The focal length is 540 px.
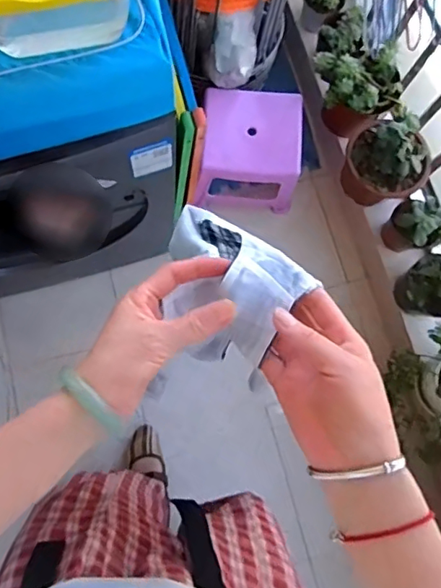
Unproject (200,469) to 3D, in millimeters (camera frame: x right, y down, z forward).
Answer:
(-52, 415, 1329)

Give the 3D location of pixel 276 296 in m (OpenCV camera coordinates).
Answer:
(0.041, 0.001, 0.413)

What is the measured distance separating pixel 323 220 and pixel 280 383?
1136 mm

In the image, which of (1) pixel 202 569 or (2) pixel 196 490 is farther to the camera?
(2) pixel 196 490

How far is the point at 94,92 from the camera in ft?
2.016

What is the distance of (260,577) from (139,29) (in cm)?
63.0

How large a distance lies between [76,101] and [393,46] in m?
0.896

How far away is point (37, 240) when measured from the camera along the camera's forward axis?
3.479ft

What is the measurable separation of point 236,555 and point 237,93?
0.965m

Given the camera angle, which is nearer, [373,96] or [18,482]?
[18,482]

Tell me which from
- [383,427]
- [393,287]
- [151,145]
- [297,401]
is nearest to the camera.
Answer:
[383,427]

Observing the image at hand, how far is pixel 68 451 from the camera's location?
371 mm

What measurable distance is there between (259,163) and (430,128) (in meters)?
0.392

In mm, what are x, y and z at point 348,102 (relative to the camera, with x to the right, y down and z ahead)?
(292, -437, 1219)

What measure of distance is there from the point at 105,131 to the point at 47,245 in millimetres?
483

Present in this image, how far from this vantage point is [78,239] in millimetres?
1042

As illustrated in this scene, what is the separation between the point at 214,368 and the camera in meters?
1.307

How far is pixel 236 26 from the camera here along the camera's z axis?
109.5cm

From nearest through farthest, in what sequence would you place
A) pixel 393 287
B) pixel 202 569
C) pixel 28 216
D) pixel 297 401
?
1. pixel 297 401
2. pixel 202 569
3. pixel 28 216
4. pixel 393 287

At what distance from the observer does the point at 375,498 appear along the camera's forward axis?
0.363m

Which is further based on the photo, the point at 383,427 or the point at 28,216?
the point at 28,216

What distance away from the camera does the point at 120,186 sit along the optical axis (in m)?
0.897

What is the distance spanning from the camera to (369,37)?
125.7 cm
